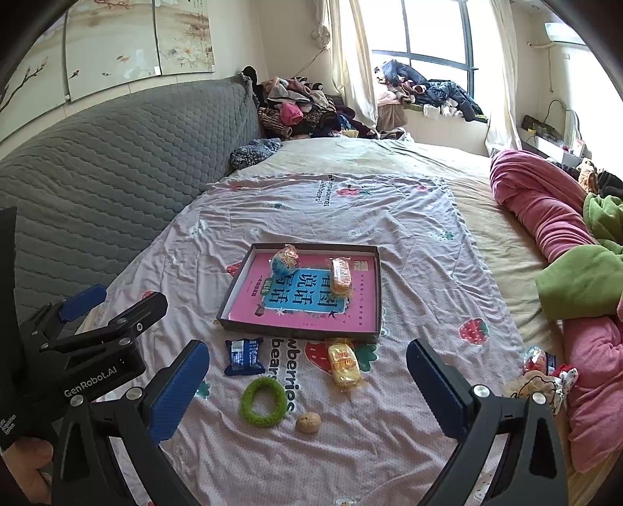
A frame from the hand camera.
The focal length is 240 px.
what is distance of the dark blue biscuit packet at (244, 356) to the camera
382mm.
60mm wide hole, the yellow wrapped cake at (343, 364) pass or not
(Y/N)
Y.
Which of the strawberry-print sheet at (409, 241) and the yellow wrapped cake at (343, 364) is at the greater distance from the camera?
The strawberry-print sheet.
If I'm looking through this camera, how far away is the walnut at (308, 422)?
279mm.
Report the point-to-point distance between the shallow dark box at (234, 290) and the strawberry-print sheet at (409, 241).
434mm.
